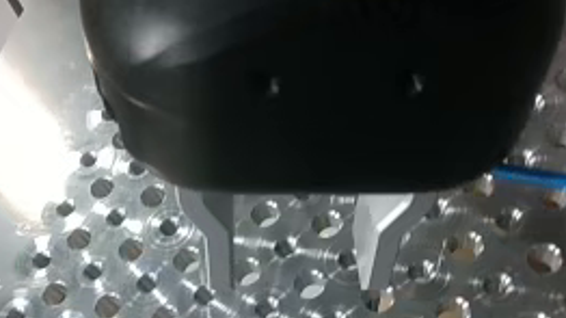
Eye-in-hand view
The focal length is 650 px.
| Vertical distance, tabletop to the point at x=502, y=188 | 0.00 m |
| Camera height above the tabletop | 0.18 m |
